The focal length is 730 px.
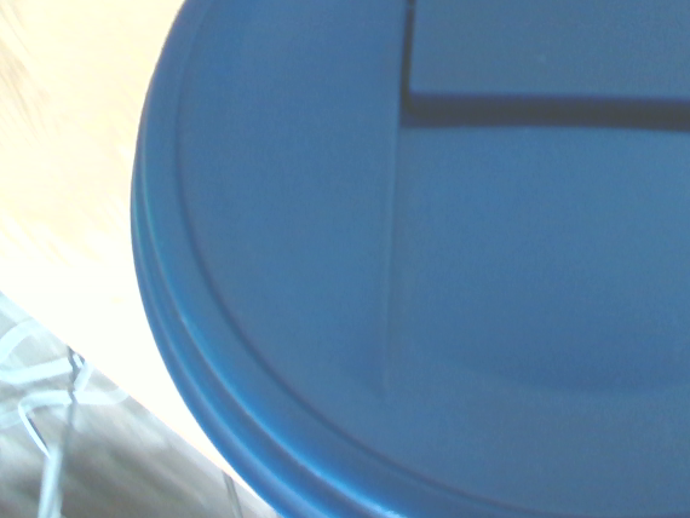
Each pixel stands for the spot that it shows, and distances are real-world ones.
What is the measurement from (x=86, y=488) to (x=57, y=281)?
4.208 ft

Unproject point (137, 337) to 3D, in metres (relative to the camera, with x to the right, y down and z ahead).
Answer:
(-0.138, 0.052, 0.487)

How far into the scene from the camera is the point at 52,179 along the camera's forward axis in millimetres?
399

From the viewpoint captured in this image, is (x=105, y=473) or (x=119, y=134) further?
(x=105, y=473)

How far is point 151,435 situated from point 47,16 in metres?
1.289

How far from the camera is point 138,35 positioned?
1.171 feet

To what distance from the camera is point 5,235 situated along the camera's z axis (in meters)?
0.416

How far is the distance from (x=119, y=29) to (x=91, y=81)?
0.032 metres

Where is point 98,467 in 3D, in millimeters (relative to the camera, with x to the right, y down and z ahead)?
(-515, 437, 1543)

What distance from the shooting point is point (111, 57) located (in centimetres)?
36.1

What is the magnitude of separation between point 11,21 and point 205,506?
1.503m

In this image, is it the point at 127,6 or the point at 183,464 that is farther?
the point at 183,464

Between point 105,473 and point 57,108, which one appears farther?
point 105,473

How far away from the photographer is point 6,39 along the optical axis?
0.345 metres

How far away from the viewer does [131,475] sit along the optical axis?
1582 mm

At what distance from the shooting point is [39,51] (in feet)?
1.154

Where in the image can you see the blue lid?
[456, 254]

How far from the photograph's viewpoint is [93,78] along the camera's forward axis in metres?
0.366
